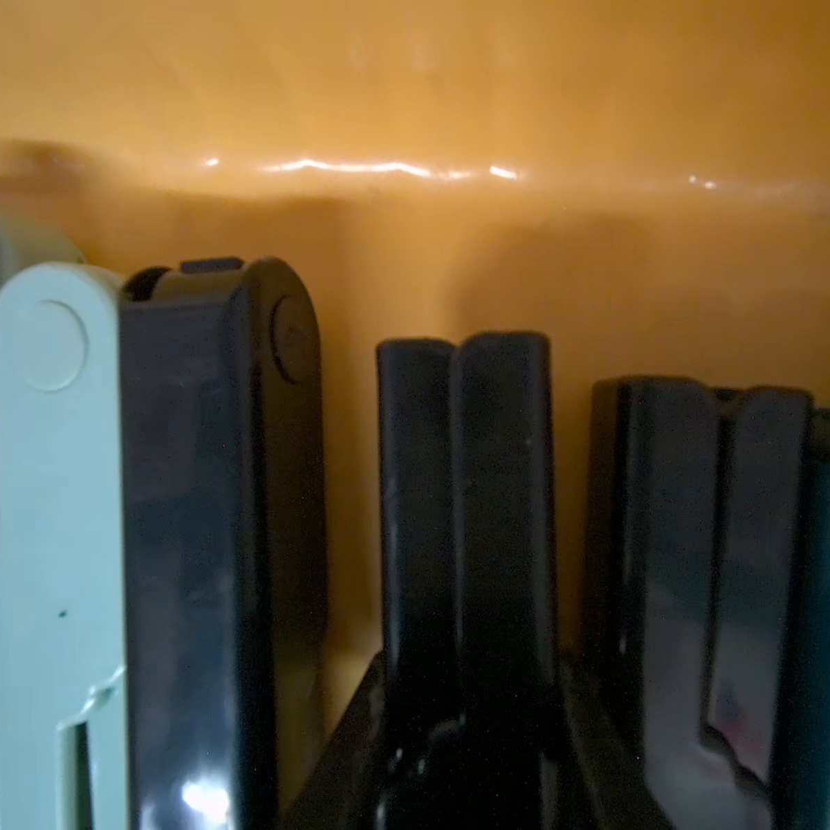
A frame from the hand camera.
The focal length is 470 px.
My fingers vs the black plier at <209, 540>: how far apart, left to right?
47 mm left.

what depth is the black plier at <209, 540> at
~81 mm.

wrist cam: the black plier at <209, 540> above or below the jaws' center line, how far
33 mm up.

